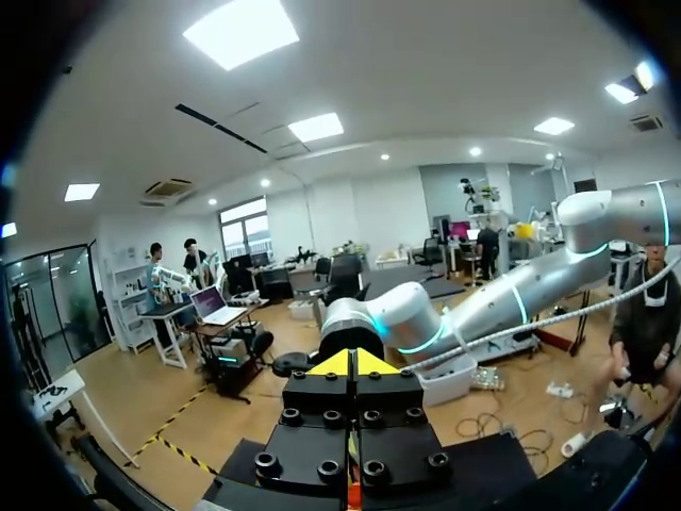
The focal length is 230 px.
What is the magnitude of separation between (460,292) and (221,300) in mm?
1985

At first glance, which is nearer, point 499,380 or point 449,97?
point 499,380

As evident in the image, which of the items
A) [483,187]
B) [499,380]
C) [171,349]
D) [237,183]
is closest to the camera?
[499,380]

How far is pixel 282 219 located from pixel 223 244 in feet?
6.03

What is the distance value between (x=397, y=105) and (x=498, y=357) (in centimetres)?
286.0

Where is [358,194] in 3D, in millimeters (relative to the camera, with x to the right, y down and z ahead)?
(139, -1589, 4829)

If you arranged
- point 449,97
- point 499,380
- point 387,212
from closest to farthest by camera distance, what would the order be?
point 499,380 < point 449,97 < point 387,212

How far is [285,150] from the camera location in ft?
9.86

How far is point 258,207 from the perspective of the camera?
4.96 m

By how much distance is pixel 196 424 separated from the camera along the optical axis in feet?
3.83

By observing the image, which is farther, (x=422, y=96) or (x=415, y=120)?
(x=415, y=120)

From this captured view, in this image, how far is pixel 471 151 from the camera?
363.6 centimetres

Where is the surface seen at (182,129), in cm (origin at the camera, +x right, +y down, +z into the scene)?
(-169.2, -136.9, 146.0)

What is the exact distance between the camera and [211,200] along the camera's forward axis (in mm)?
4028

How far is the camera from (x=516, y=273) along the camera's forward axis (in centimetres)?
32.2

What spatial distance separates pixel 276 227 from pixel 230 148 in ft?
9.14

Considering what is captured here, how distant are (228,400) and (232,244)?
14.716 ft

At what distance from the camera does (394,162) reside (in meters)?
4.16

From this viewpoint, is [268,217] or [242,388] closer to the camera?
[242,388]

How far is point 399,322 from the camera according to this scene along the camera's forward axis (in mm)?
357

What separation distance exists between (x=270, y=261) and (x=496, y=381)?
16.397ft

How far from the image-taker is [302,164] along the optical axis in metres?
3.51

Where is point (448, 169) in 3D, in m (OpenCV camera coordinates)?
(2.226, -2.220, 4.535)
